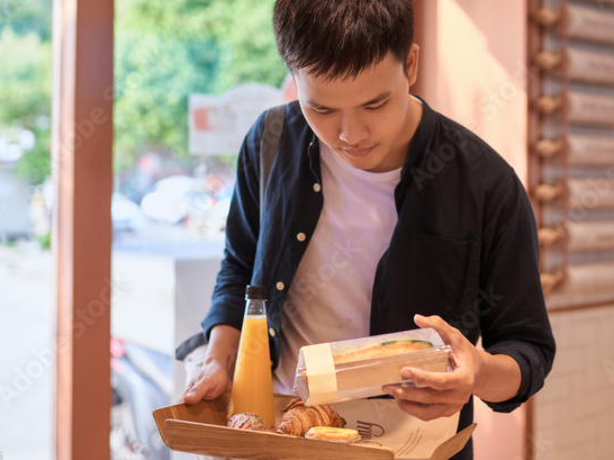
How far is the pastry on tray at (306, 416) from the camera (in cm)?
140.5
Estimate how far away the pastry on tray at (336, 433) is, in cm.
135.1
